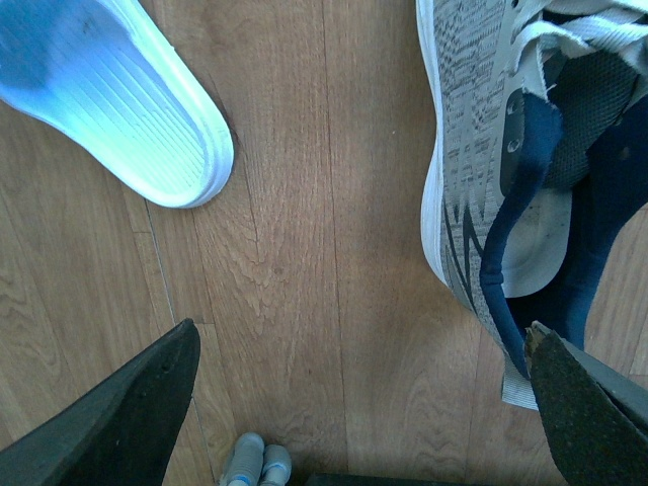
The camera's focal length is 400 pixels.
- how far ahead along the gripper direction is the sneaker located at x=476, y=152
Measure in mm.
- 92 mm
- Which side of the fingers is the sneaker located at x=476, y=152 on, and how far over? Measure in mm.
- right by 57 mm
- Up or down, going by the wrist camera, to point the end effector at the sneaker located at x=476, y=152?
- up
